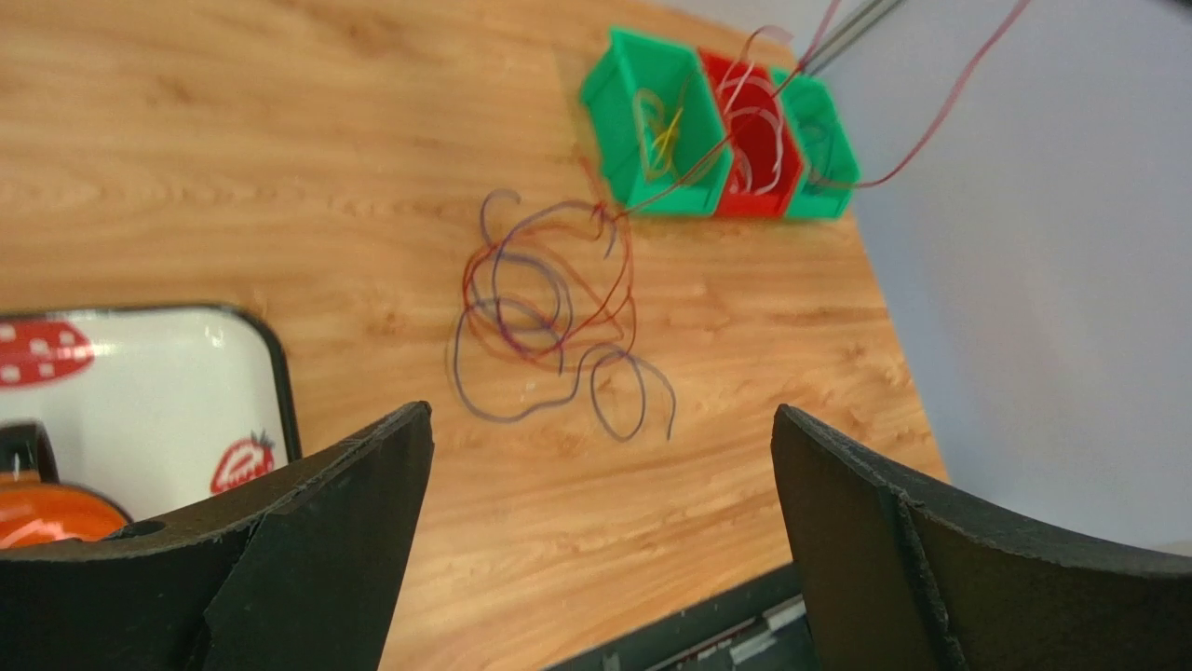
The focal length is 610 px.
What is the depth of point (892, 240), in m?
0.904
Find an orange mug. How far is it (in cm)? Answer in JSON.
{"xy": [51, 511], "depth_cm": 28.0}
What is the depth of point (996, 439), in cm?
80.2
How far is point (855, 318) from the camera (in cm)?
80.5
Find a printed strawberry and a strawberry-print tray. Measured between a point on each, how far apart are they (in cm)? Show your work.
Printed strawberry: at (47, 352), depth ≈ 34.6 cm
Strawberry-print tray: at (151, 385), depth ≈ 36.8 cm
Difference in the image plane ≈ 4.8 cm
Depth difference = 36.8 - 34.6 = 2.2 cm
Straight-line distance = sqrt(difference in the image plane^2 + depth difference^2) = sqrt(4.8^2 + 2.2^2) = 5.3 cm
